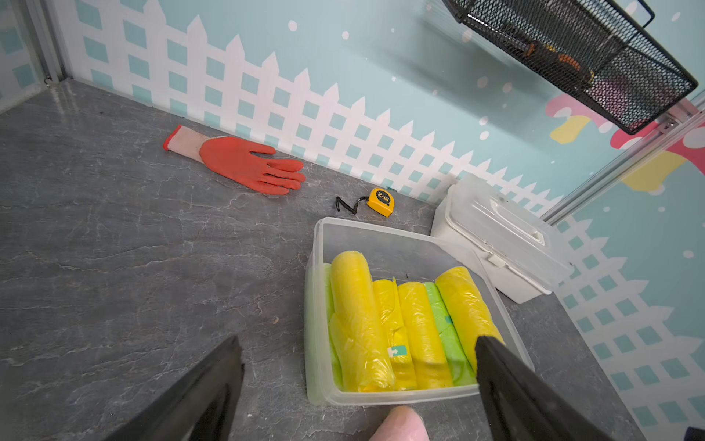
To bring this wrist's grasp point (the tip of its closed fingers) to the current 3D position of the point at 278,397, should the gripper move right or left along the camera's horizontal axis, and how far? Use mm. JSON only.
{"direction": "left", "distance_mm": 82}

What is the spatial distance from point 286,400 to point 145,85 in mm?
553

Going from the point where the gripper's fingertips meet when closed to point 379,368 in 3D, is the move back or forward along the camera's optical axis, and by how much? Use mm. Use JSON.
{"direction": "forward", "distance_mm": 134}

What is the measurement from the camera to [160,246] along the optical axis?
303 mm

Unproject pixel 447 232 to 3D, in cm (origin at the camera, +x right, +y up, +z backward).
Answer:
(19.4, -3.5, -52.1)

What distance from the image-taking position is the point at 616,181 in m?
0.668

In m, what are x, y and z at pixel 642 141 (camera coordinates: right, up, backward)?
(0.724, 0.171, -0.619)

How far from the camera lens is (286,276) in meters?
0.350

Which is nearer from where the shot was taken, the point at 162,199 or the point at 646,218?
the point at 162,199

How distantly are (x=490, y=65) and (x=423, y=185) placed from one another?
0.286 meters

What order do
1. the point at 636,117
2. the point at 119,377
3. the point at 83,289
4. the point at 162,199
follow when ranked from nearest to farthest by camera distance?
1. the point at 119,377
2. the point at 83,289
3. the point at 162,199
4. the point at 636,117

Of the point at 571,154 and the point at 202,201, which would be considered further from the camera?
the point at 571,154

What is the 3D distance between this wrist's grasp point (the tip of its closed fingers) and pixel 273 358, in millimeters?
233

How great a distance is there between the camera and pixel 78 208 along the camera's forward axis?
29.0cm

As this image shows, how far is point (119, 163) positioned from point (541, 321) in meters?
0.831

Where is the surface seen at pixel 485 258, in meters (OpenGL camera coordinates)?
(0.271, -0.088, -0.515)

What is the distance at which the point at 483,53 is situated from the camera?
0.471 m

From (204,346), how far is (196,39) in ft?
1.484

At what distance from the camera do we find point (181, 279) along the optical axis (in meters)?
0.291

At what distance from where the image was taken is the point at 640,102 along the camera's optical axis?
38.8 cm

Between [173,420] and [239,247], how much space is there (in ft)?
1.005

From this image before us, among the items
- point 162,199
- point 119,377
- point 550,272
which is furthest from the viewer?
point 550,272

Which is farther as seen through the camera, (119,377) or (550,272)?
(550,272)

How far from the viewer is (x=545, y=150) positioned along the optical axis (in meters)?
0.628

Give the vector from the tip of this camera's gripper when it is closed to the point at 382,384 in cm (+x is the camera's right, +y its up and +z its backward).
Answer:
(2.4, -9.4, -12.7)

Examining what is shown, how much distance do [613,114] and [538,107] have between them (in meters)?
0.168

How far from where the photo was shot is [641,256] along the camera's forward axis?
59.2cm
